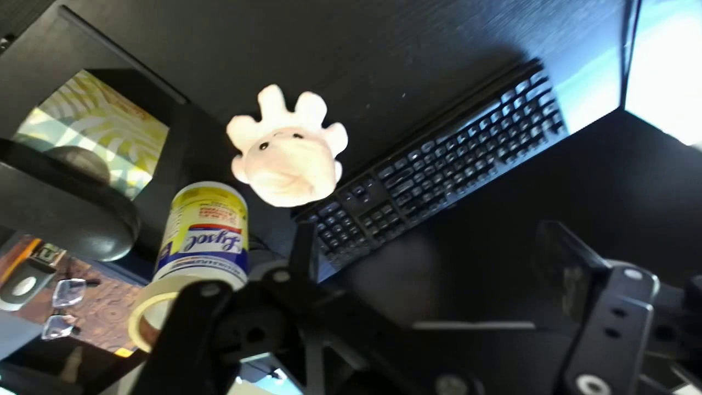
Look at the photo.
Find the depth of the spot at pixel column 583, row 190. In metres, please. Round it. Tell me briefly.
About 0.58 m.

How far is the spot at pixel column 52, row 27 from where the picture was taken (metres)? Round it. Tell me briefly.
Maybe 0.44 m.

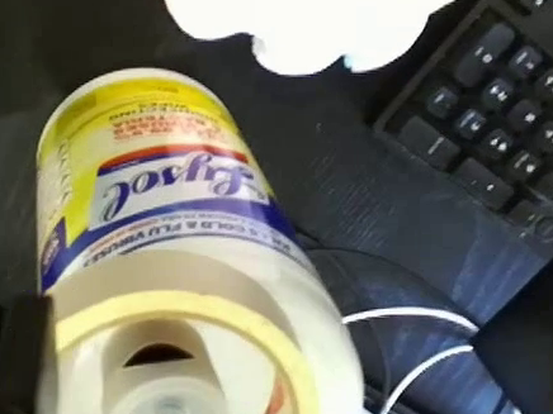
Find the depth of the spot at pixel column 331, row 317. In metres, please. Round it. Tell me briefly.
About 0.30 m.

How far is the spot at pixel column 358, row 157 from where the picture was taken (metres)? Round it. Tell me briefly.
Maybe 0.51 m.

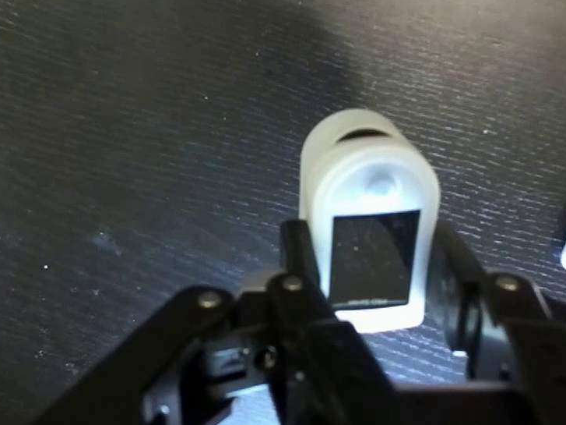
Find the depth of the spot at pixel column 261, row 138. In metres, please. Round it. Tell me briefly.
About 0.30 m.

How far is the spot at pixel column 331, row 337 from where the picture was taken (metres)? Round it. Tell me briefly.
Maybe 0.10 m.

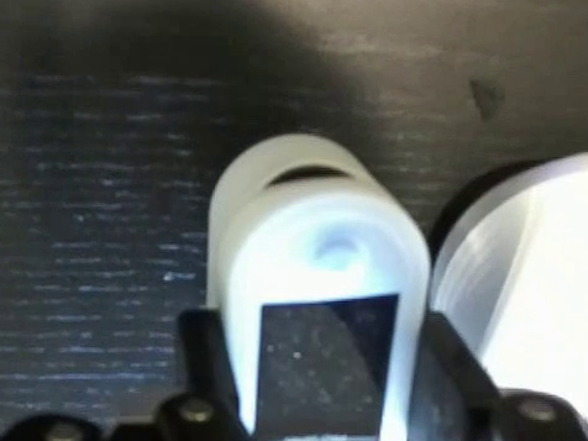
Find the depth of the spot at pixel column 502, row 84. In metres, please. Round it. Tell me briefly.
About 0.21 m.

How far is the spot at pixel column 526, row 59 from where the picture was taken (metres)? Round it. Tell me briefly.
Maybe 0.21 m.

